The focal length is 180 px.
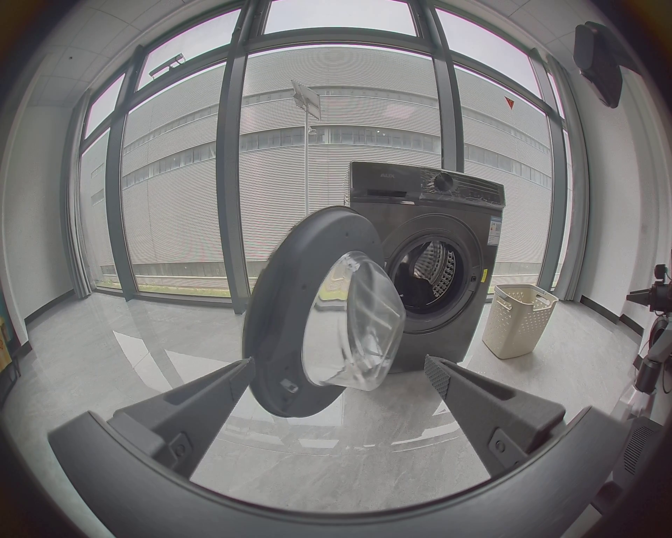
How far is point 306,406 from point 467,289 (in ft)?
2.178

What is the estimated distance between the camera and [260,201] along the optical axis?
110.9 centimetres

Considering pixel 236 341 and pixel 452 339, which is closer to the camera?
pixel 452 339

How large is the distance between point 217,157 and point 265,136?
33.3cm

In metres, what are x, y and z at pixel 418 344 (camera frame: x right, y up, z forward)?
(0.335, -0.305, 0.666)

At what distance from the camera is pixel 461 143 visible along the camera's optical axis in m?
0.843

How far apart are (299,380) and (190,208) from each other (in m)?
1.460

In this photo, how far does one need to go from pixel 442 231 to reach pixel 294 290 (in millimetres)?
527

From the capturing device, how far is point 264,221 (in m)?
1.151

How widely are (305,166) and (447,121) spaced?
0.990m

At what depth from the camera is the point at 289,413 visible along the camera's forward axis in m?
0.243

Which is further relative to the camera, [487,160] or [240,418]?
[487,160]

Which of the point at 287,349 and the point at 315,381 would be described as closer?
the point at 287,349

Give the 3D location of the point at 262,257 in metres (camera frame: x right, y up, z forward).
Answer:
(-0.508, 0.080, 1.225)

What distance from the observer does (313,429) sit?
1.614ft

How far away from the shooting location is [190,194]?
1.061 metres

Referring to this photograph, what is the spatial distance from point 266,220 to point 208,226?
46.8 centimetres

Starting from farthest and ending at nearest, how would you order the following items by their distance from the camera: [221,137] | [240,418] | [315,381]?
[221,137] → [240,418] → [315,381]

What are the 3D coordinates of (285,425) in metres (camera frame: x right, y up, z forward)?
(-0.174, -0.546, 0.501)

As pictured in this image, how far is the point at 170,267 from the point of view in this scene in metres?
1.247

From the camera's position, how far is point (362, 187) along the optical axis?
0.481 meters

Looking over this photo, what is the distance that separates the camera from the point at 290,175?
1062 millimetres

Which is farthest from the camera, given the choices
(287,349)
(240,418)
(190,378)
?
(190,378)
